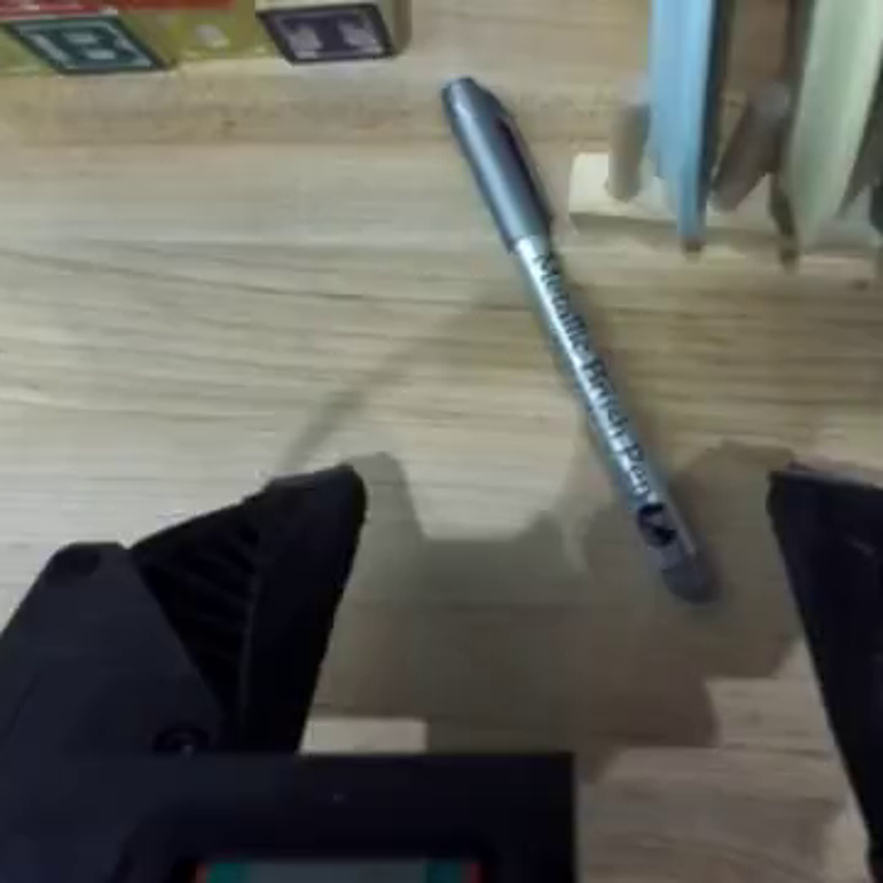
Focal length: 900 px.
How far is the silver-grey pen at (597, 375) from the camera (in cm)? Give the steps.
True size ~ 14.6 cm
Endpoints: (461, 80), (701, 599)
Size in the image = sqrt((701 - 461)**2 + (599 - 80)**2) = 572 px
Distance from the camera = focal length * true size / size in the image = 900 * 14.6 / 572 = 23.0 cm
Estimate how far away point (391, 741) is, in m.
0.228
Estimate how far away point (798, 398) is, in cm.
23.2
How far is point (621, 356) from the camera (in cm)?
23.3
